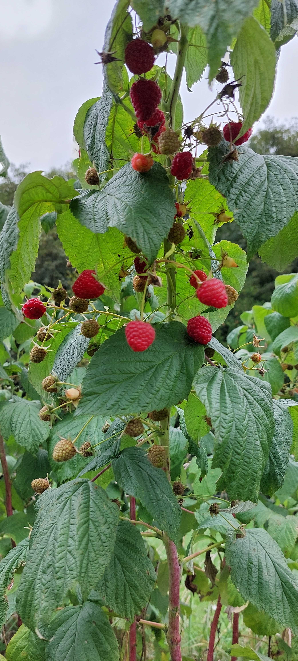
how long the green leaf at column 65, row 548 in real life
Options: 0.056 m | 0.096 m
0.096 m

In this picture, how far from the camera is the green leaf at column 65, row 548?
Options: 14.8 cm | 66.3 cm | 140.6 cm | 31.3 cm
31.3 cm

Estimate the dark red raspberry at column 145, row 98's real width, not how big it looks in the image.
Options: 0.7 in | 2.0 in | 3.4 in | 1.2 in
0.7 in

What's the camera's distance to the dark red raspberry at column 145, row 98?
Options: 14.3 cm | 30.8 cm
30.8 cm

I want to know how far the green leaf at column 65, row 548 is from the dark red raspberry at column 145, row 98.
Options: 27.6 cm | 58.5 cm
27.6 cm

